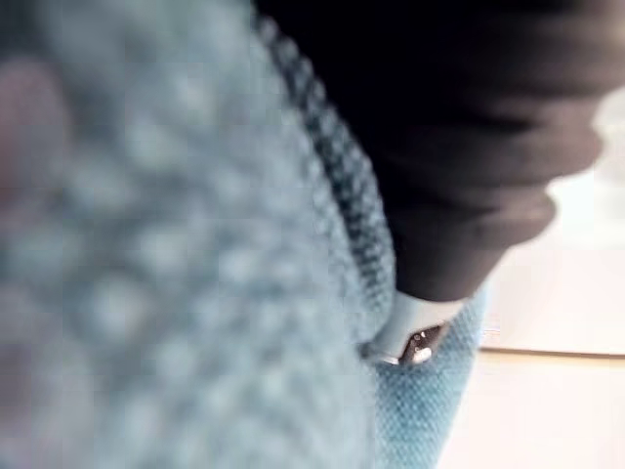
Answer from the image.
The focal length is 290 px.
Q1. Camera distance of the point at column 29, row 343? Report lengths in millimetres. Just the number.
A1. 61

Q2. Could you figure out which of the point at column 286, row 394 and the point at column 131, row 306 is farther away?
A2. point at column 286, row 394

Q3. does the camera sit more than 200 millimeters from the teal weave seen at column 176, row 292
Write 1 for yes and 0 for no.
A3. 0

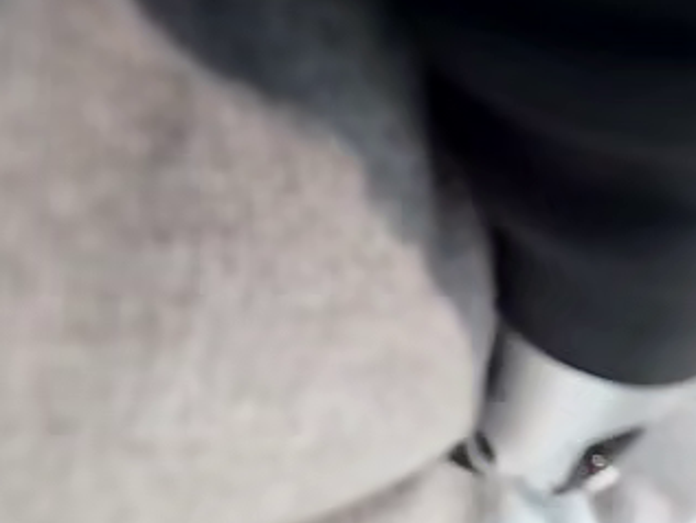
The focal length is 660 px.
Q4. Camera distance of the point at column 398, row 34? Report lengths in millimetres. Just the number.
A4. 62

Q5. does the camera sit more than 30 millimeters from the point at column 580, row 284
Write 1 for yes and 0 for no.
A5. 1

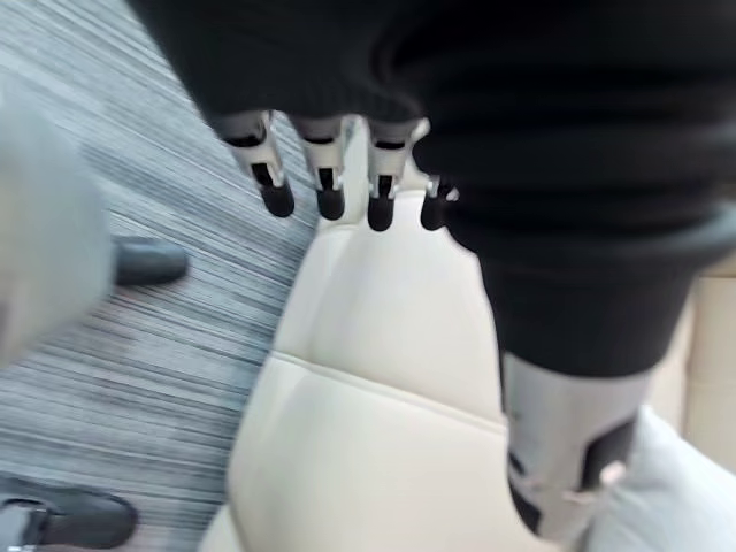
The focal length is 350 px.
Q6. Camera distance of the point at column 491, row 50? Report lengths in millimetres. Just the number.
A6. 46

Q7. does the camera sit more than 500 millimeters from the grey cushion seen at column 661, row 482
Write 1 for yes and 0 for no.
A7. 0

